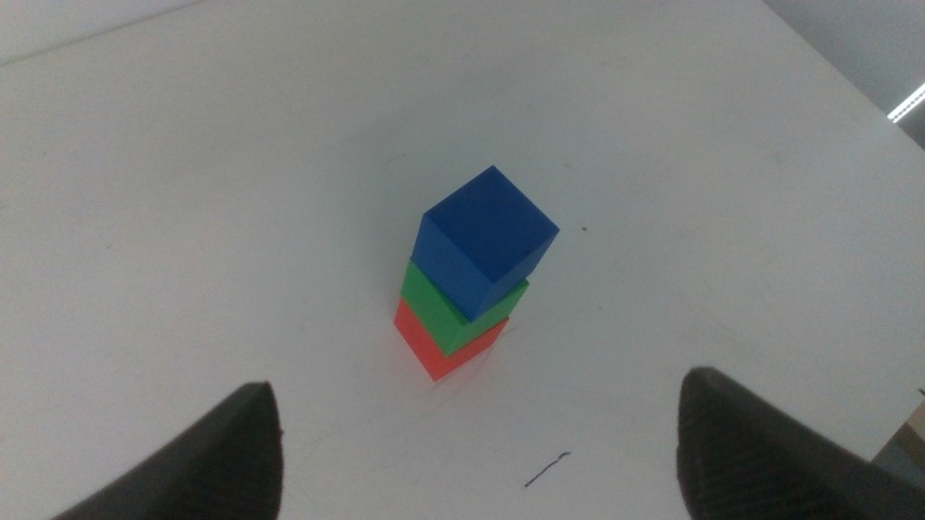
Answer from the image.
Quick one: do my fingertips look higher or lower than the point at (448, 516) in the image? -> higher
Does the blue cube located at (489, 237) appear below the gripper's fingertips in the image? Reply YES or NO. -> NO
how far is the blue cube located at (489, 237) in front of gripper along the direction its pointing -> approximately 20.3 centimetres
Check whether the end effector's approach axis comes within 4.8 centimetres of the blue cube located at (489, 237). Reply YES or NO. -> YES
